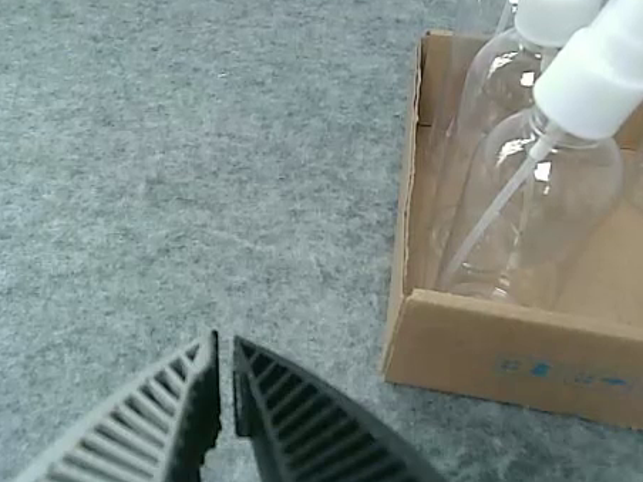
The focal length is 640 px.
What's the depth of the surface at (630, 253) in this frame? 31.5 cm
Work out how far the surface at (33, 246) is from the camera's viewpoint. 29.7 cm
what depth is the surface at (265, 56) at 41.0 cm
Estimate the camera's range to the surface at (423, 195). 32.9 cm
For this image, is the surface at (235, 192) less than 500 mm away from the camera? yes
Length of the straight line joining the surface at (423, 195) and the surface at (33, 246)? 19.2 cm
